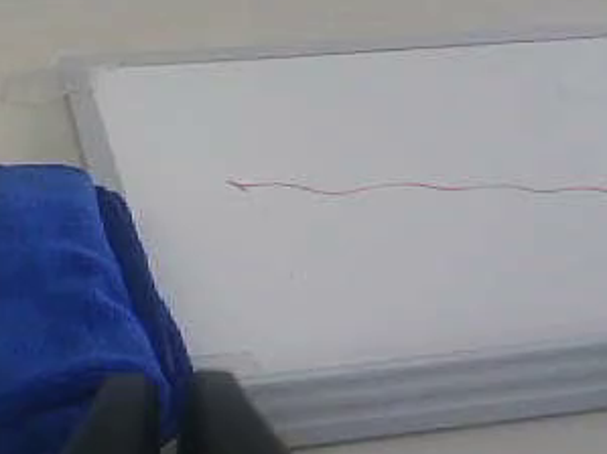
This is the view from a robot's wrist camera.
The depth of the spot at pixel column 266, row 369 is 0.378 m.
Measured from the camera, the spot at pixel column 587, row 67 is 0.627 m away.
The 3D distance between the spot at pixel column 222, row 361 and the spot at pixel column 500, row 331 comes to 0.113 m.
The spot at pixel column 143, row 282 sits 0.380 m from the camera.
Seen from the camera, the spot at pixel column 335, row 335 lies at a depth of 0.399 m.
